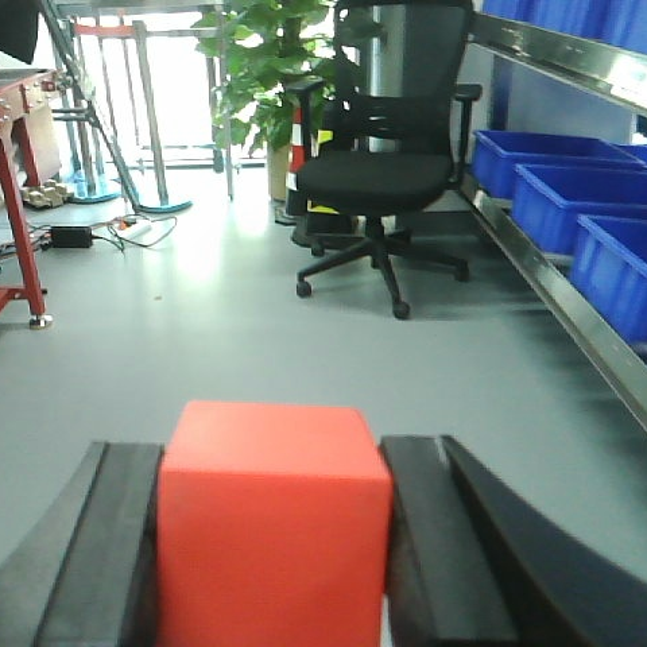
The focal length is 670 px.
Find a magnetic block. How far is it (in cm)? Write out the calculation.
Position in the image: (274, 492)
Edge pixels: (158, 524), (387, 524)
Span in pixels = 387 - 158 = 229 px
Real span ~ 3.1 cm
Distance = focal length * real span / span in pixels = 670 * 3.1 / 229 = 9.1 cm
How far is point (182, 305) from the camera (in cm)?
237.1
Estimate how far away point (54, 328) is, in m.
2.26
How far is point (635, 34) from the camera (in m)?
1.31
